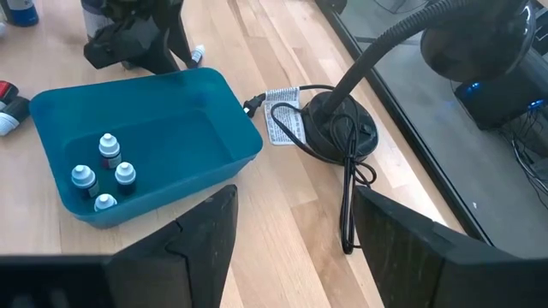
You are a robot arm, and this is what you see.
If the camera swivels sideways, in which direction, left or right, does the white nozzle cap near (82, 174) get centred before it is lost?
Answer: Left
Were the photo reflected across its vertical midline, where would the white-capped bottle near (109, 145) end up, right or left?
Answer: Right
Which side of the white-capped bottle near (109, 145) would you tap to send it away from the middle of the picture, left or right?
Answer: Right
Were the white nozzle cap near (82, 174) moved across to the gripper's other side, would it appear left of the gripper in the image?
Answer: No
